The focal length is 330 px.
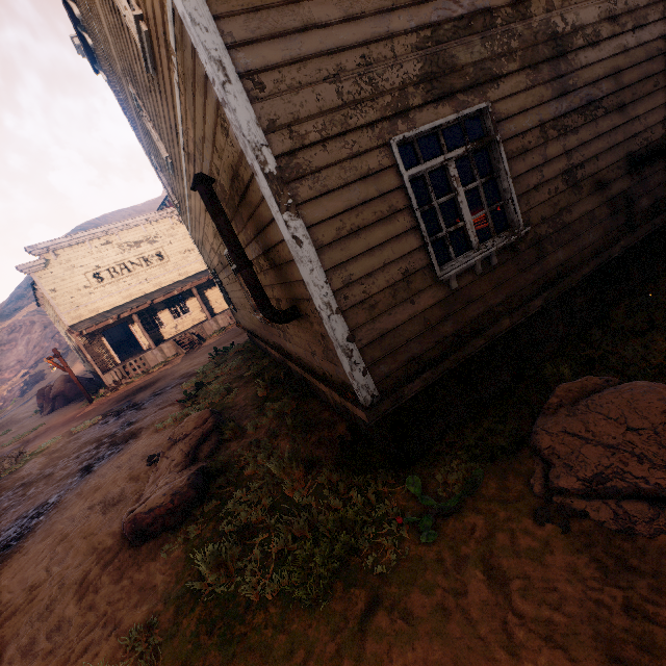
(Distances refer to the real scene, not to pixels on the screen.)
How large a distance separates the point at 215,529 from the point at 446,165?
5.23 metres

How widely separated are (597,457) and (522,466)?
0.63 meters

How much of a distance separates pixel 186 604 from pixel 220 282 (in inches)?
381

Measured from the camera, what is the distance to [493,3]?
3592mm

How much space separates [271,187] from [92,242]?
75.7 feet

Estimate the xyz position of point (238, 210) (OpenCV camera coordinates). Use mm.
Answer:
(-1219, -1582, 4309)

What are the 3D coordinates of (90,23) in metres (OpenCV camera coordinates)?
(-5.91, -7.52, 8.09)

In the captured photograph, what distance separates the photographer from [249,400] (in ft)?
27.0

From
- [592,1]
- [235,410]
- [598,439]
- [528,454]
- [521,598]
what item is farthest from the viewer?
[235,410]

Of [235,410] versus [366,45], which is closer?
[366,45]

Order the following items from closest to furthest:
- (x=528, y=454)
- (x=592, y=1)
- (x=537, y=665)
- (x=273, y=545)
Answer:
(x=537, y=665), (x=528, y=454), (x=273, y=545), (x=592, y=1)

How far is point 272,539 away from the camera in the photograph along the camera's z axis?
3.71 m

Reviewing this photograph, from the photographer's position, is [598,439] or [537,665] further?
[598,439]

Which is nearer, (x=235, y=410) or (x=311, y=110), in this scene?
(x=311, y=110)

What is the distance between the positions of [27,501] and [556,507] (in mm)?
11319

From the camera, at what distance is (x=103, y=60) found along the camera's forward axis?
31.7 feet

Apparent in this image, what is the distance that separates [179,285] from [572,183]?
21954 mm

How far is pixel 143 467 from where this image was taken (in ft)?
23.6

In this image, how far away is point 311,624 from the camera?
2.77 meters

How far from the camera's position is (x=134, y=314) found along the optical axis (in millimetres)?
20094

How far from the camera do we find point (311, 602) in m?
2.88

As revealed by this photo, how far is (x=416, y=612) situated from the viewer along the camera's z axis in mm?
2529

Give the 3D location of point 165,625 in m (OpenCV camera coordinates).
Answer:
(-1.68, 2.94, 3.35)
